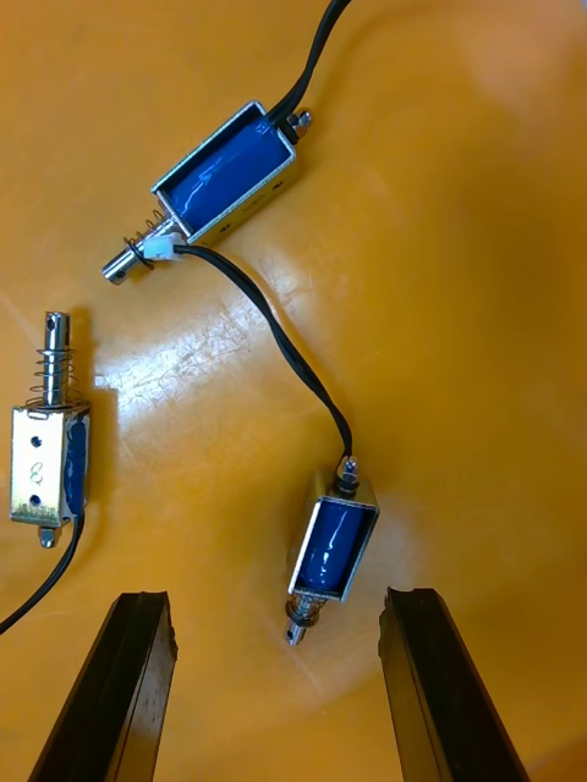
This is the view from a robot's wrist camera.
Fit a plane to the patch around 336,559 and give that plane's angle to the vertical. About 80 deg.
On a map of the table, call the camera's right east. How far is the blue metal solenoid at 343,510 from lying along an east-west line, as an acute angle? About 75 deg.
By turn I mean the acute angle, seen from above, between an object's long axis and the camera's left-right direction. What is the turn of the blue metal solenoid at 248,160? About 36 deg.
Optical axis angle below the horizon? About 77 deg.
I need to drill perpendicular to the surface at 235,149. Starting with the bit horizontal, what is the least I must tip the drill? About 80 deg.
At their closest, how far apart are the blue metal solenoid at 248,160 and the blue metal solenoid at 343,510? About 6 centimetres.
